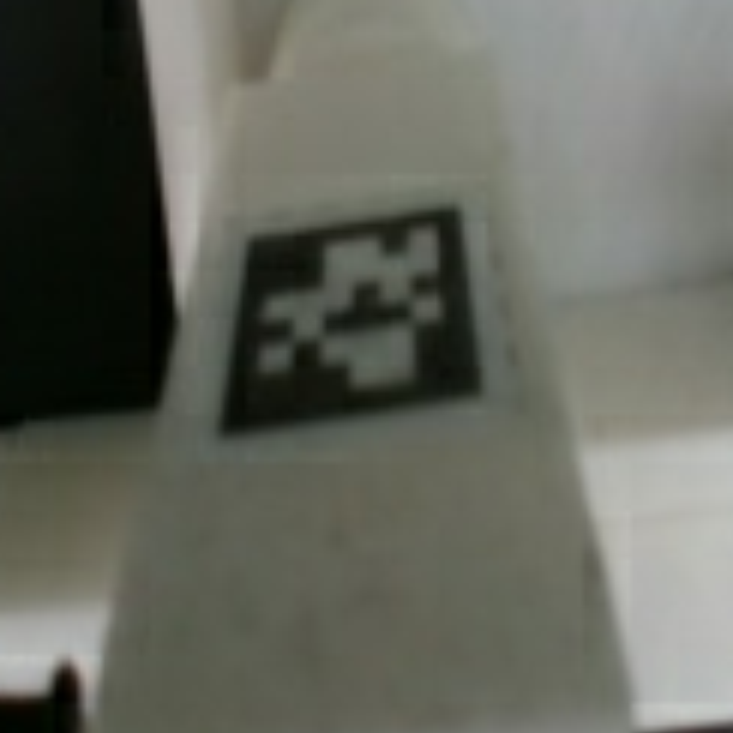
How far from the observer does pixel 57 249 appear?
0.148m

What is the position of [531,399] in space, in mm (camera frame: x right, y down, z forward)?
(13, 1, 76)

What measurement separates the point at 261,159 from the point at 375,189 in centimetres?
1.2

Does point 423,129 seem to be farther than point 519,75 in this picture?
No

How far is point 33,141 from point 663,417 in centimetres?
9.5

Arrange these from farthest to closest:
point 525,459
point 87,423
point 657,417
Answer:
point 87,423, point 657,417, point 525,459

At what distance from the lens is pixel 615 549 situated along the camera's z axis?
13.1 cm

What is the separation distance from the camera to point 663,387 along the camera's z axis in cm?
13.3

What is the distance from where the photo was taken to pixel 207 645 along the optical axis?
0.214 ft

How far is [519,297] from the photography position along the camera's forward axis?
0.084 metres

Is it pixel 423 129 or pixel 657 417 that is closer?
pixel 423 129

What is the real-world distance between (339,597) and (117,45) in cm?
8.9

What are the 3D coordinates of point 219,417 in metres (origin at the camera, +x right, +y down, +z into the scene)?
(-0.012, 0.002, 0.078)

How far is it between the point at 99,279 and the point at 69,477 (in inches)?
0.69

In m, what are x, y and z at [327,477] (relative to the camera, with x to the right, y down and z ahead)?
(-0.003, 0.005, 0.073)

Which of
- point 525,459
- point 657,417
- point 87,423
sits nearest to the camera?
point 525,459

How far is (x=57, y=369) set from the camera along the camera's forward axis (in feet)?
0.505

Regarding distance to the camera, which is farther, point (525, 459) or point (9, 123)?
point (9, 123)

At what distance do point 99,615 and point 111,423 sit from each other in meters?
0.026

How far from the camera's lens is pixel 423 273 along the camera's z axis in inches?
3.44

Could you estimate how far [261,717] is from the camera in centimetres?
6.2

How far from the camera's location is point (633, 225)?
0.146 meters
